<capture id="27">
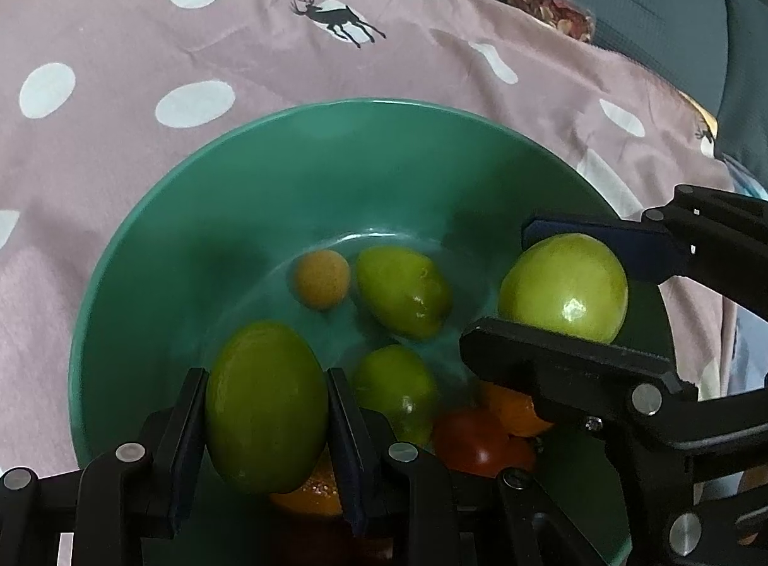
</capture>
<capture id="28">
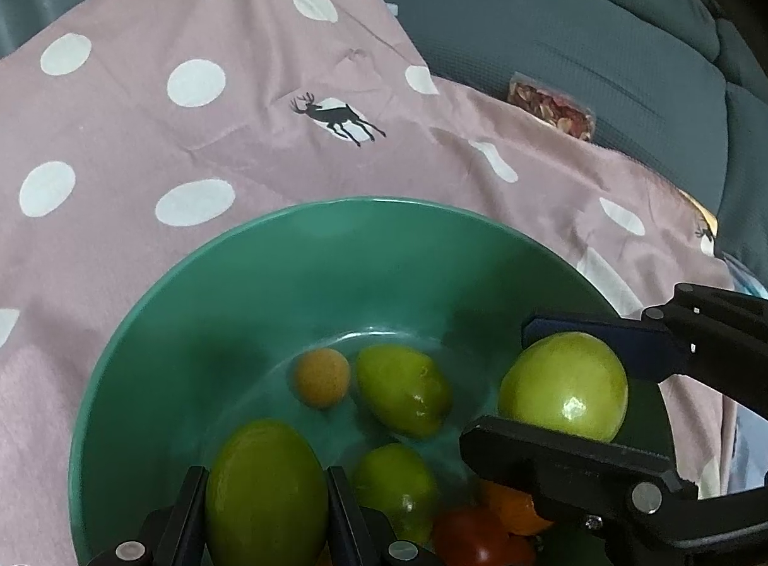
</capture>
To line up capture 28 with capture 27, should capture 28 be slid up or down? up
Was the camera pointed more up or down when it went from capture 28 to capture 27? down
